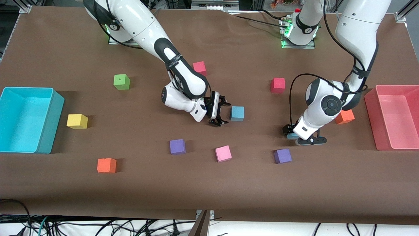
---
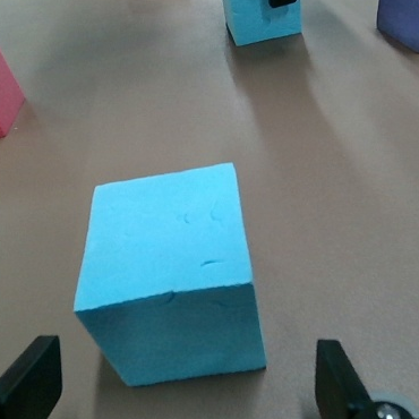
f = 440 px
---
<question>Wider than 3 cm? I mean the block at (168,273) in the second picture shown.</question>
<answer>yes</answer>
